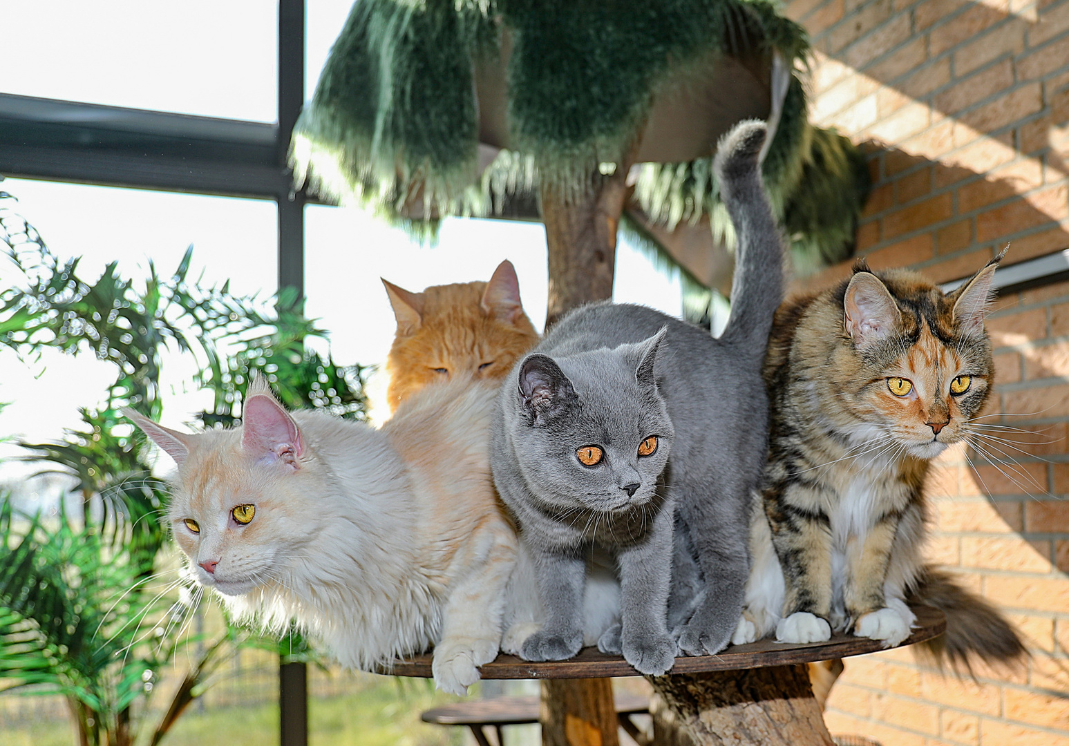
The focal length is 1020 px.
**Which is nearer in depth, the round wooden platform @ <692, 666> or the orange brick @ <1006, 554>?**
The round wooden platform

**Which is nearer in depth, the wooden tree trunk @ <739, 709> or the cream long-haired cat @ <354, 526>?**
The cream long-haired cat

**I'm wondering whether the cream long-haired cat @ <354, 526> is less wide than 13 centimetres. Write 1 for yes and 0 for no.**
0

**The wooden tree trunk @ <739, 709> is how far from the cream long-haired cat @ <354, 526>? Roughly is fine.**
44 centimetres

